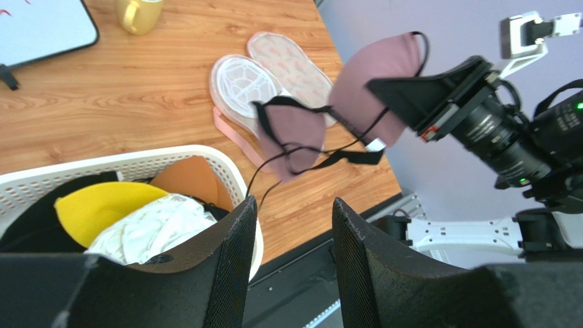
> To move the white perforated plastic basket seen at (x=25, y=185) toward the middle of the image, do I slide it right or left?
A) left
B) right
B
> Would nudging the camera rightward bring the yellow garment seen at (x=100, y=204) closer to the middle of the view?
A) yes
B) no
B
